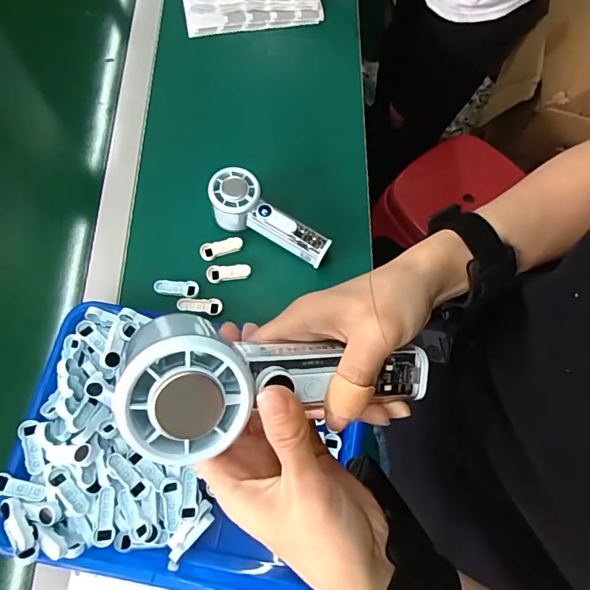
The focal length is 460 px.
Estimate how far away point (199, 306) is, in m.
0.53
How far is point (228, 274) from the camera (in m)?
0.54
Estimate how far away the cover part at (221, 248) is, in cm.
55.4
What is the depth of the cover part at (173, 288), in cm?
53.5
